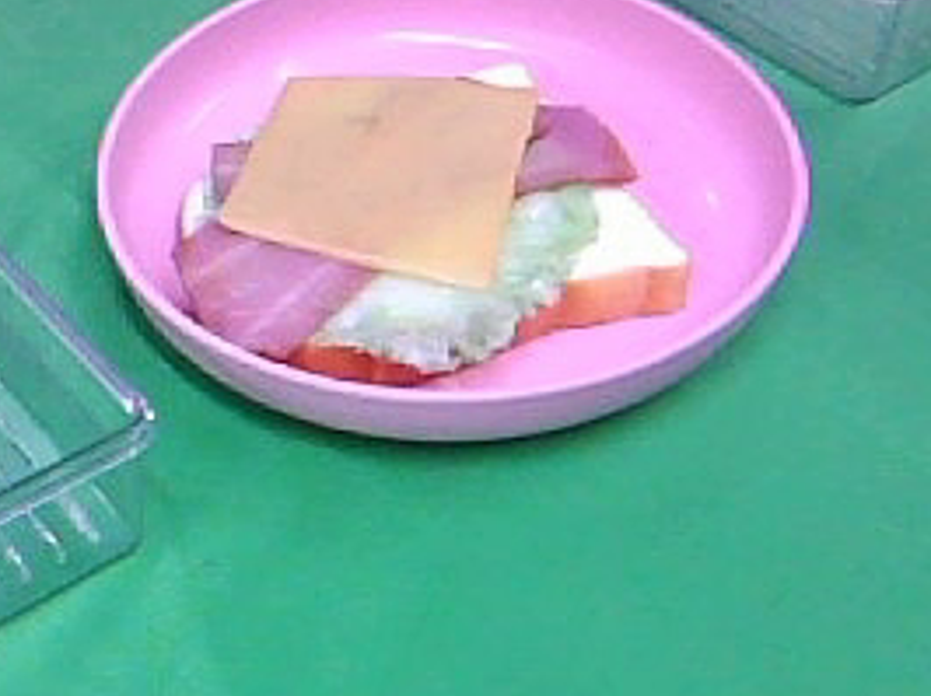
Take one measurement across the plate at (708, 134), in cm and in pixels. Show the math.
Real size ≈ 20.7 cm
Opposite edges: (99, 199), (806, 199)
Size in the image = 806 − 99 = 707 px
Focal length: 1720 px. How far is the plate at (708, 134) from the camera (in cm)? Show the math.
Depth = focal length × real size ÷ size in the image = 1720 × 20.7 ÷ 707 = 50.4 cm
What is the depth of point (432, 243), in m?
0.491
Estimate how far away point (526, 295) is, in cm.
48.9
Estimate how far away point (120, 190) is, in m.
0.527
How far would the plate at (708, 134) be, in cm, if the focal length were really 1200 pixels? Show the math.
Depth = focal length × real size ÷ size in the image = 1200 × 20.7 ÷ 707 = 35.1 cm
